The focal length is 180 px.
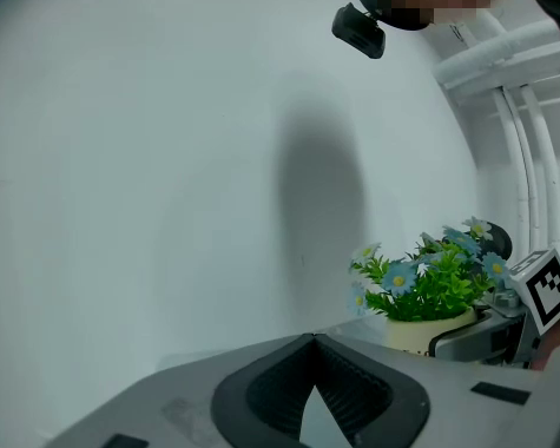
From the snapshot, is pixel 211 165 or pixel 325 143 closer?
pixel 211 165

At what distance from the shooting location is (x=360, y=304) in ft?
0.531

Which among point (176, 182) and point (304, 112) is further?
point (304, 112)

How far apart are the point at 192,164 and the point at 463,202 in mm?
1012

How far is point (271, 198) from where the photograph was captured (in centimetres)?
31.9

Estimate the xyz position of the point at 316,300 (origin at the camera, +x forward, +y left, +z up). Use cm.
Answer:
(33.0, -7.1, -15.3)

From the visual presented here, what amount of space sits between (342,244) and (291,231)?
0.119m

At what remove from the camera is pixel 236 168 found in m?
0.304

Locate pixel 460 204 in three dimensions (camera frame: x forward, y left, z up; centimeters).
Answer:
(54.9, -77.8, 11.4)

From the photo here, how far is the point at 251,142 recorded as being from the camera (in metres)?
0.314

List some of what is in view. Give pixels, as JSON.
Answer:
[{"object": "pot", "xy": [430, 330]}]

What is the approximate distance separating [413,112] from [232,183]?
63.9 cm

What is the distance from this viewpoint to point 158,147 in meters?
0.264

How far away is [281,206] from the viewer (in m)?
0.323

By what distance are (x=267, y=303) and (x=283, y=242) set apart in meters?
0.115

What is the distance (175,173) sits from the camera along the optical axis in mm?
272

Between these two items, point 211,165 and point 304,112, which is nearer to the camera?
point 211,165

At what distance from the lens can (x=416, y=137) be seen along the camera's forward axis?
1.521ft
